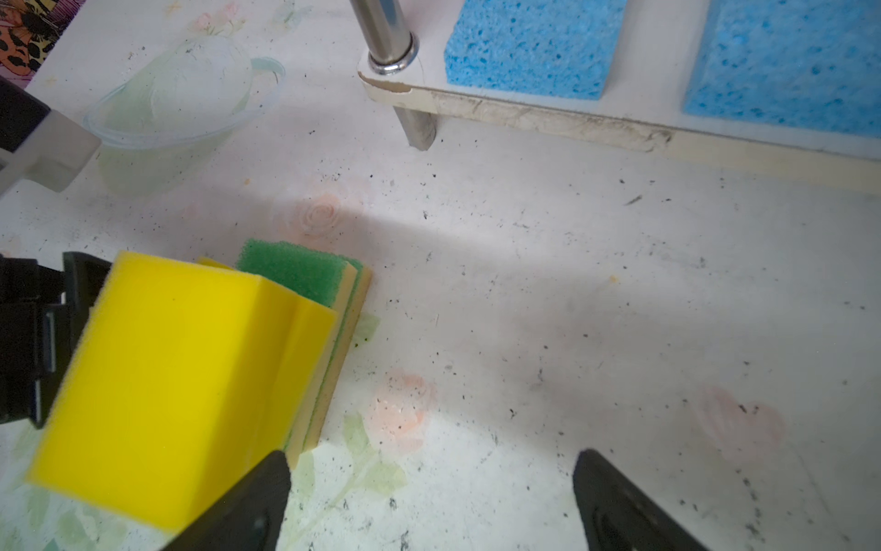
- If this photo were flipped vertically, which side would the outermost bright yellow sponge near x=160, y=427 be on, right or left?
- Left
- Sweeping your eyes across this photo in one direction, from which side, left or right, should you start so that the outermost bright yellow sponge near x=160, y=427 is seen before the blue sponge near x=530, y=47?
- Left
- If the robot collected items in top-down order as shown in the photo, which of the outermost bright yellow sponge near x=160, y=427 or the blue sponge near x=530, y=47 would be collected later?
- The outermost bright yellow sponge
